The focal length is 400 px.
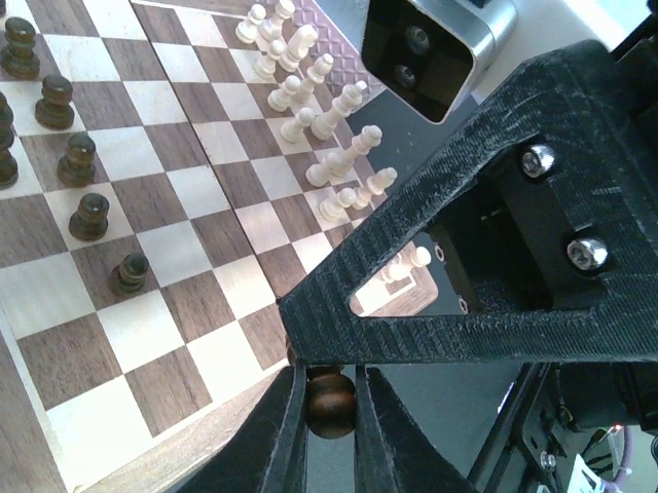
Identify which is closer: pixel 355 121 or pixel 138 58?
pixel 138 58

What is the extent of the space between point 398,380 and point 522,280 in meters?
0.192

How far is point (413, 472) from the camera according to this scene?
0.052 metres

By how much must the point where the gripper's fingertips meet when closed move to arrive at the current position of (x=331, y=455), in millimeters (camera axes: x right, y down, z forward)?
(0, 92, 147)

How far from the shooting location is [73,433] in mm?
157

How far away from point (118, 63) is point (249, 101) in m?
0.084

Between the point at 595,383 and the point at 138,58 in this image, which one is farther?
the point at 595,383

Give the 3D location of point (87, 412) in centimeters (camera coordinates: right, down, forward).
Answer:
(-9.9, 6.6, 16.2)

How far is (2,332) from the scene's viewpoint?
157mm

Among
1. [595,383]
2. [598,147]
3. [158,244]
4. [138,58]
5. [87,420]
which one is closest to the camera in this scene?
[598,147]

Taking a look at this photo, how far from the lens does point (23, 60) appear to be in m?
0.193

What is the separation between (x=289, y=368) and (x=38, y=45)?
0.759ft

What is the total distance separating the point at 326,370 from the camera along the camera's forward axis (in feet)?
0.295

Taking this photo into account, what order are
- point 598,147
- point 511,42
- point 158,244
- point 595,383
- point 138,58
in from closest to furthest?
1. point 598,147
2. point 511,42
3. point 158,244
4. point 138,58
5. point 595,383

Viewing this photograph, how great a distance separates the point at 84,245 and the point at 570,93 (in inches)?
7.71

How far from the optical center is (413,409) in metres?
0.294

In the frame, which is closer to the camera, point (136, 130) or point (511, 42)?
point (511, 42)

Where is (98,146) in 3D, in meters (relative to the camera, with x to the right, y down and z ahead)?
(-0.121, -0.053, 0.208)

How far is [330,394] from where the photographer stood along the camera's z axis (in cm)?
8.3

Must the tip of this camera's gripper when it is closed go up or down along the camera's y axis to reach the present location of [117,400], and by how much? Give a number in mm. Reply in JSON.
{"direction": "down", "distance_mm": 31}

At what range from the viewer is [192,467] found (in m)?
0.177

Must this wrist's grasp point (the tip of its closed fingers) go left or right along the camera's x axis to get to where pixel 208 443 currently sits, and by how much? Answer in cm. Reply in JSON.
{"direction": "left", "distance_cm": 5.7}

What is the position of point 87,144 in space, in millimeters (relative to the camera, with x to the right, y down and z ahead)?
(-108, -47, 179)

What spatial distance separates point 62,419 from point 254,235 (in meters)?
0.129

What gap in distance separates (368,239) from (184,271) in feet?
0.488

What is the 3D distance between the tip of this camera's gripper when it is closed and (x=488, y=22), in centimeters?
10.7

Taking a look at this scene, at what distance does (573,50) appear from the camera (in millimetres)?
81
